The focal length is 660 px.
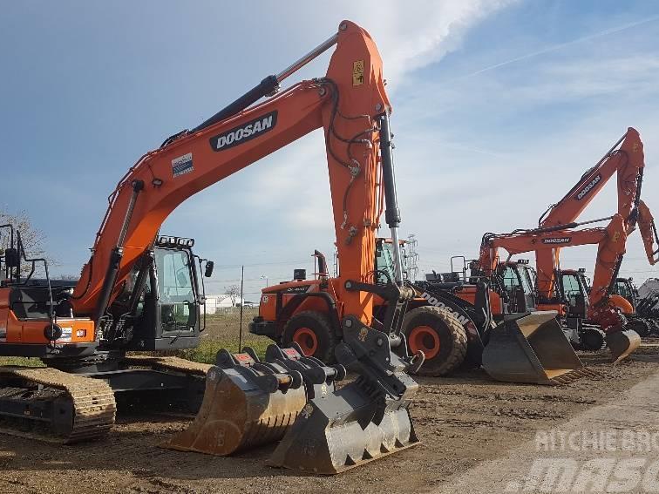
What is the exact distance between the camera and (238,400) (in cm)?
591

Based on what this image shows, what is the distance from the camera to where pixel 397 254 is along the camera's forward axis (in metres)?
6.17

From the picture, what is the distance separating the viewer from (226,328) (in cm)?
3477

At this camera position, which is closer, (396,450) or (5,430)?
(396,450)

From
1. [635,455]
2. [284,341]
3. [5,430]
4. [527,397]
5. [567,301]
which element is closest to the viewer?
[635,455]

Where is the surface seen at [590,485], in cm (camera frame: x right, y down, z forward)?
(194, 178, 497)

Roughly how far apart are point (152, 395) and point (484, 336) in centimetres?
654

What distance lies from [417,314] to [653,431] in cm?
572

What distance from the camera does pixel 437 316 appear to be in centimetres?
1208

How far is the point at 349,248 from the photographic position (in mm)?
6765

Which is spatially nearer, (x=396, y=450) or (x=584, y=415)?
(x=396, y=450)

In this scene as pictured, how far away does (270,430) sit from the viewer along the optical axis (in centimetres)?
615

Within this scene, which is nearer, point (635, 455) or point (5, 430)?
point (635, 455)

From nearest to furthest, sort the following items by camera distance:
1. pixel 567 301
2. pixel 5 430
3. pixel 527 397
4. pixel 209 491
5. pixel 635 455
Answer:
pixel 209 491, pixel 635 455, pixel 5 430, pixel 527 397, pixel 567 301

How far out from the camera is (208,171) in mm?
7757

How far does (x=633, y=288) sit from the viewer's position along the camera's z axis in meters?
24.5

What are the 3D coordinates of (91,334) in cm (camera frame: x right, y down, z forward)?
(-276, 101, 755)

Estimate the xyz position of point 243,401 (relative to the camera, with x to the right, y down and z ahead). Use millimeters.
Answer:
(-769, 1381, 5876)

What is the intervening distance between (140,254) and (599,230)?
14612 mm

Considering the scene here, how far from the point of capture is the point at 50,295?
7.02 m

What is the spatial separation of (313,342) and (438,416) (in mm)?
4794

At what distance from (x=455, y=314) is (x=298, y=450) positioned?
7.43 metres

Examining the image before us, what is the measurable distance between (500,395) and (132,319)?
5.36 metres
